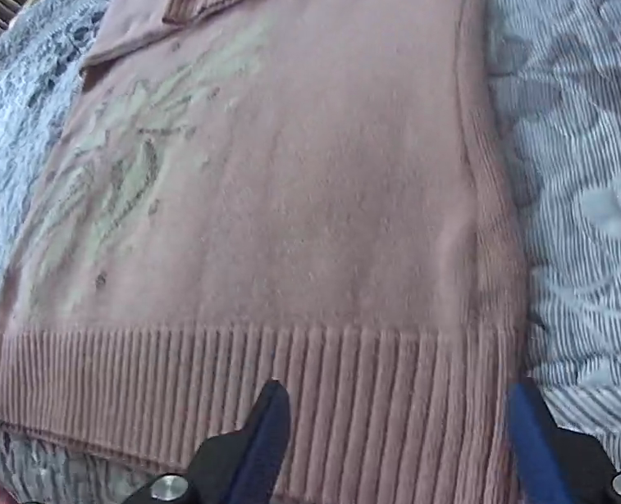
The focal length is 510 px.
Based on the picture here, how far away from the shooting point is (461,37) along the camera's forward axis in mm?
224

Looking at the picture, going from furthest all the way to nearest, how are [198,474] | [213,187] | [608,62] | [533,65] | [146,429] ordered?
[213,187] → [146,429] → [533,65] → [608,62] → [198,474]

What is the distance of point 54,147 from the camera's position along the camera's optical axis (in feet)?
1.518

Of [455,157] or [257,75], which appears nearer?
[455,157]

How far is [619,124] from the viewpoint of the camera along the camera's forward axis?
0.167 metres

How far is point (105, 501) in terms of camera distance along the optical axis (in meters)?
0.277

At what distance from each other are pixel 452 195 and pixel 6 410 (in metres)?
0.383

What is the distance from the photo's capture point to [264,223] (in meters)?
0.259

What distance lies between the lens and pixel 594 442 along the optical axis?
0.258 ft

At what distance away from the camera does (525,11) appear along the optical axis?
0.703 feet

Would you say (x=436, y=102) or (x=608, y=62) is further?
(x=436, y=102)

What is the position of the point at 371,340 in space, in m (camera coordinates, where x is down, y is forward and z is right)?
(0.036, 0.203, 0.024)

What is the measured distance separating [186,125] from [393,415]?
9.86 inches

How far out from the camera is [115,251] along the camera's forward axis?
1.094 feet

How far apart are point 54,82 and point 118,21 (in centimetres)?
14.2

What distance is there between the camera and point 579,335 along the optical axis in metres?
0.158

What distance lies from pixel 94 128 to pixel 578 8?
40.1 centimetres

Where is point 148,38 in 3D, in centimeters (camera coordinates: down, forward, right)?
(-21.5, 46.4, -17.3)

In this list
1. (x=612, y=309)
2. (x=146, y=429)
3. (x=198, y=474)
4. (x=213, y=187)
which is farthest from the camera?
(x=213, y=187)

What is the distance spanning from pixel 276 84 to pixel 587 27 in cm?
18.7

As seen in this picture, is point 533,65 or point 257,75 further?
point 257,75

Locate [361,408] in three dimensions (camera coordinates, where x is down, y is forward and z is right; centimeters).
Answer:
(6.3, 19.6, 1.9)

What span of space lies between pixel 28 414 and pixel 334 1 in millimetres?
381
